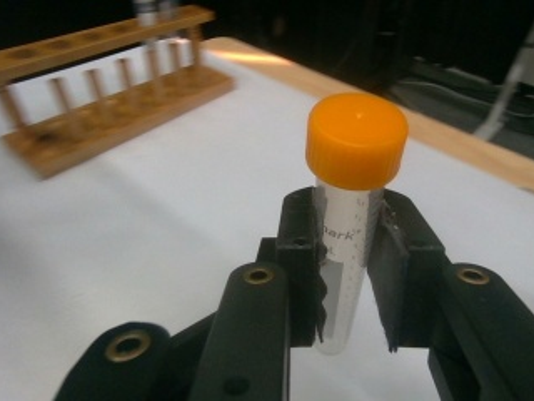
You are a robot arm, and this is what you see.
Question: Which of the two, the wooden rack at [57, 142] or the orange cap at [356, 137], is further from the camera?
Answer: wooden rack

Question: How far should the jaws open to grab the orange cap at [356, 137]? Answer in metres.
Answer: 0.016

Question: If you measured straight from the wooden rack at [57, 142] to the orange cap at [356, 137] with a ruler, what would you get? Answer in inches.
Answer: 14.5

